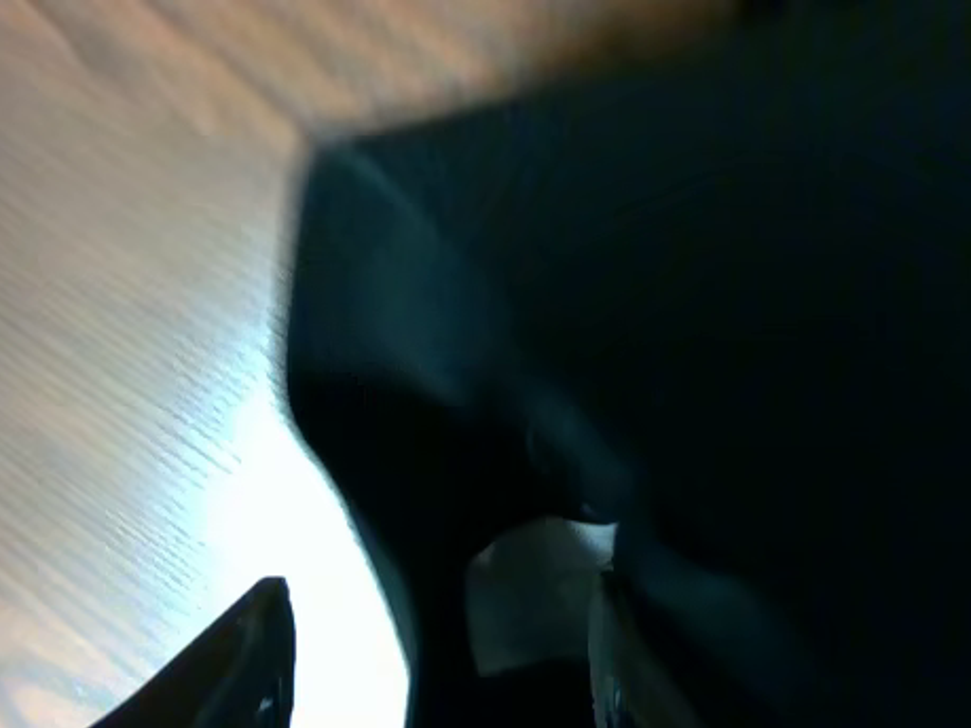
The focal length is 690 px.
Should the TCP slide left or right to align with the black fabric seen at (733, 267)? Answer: Right.
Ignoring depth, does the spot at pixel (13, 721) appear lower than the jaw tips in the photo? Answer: Yes.
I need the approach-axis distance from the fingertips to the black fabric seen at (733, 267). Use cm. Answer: 7.3 cm.
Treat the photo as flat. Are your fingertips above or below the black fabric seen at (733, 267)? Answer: Below.
